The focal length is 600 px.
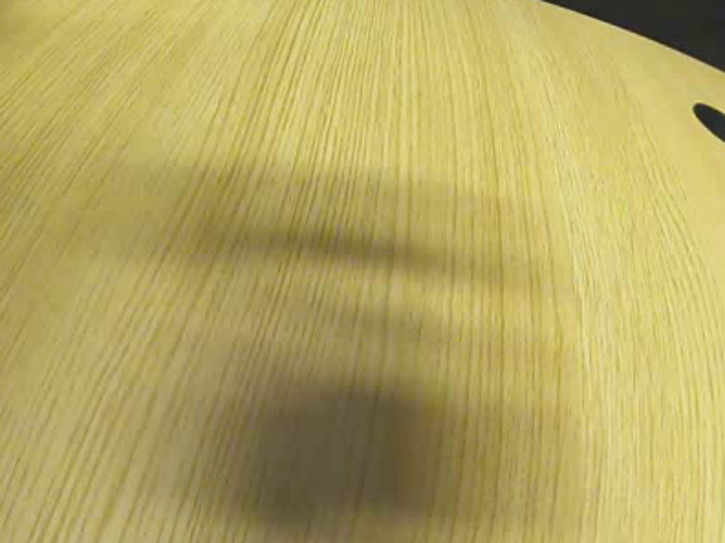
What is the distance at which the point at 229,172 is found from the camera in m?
0.233

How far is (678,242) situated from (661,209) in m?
0.024

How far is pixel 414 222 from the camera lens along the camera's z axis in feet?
0.761

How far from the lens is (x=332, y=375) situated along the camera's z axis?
0.182 meters

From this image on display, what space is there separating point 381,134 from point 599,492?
18.9 centimetres

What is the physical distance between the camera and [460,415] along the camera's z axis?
18.2cm

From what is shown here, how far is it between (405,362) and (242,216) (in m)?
0.087

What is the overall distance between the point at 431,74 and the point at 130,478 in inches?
10.44

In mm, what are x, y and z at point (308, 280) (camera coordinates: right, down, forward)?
(-19, 4, 204)

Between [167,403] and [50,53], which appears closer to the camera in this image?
[167,403]

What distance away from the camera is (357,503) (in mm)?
157

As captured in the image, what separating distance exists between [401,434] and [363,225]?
3.65 inches

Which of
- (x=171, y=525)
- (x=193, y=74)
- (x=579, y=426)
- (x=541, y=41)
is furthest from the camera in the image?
(x=541, y=41)

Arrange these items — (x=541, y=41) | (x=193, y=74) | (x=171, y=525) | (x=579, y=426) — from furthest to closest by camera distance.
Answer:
(x=541, y=41) > (x=193, y=74) > (x=579, y=426) > (x=171, y=525)

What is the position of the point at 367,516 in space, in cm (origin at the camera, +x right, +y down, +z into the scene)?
(0.4, 7.9, 15.5)

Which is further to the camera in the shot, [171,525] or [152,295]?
[152,295]

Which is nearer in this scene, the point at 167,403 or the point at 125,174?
the point at 167,403

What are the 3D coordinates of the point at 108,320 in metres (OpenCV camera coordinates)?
(-0.083, 0.018, 0.179)

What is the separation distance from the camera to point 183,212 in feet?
0.704

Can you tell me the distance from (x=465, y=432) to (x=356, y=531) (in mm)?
50

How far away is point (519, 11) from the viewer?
40.5cm

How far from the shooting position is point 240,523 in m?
0.146

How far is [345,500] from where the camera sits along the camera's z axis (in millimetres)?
157
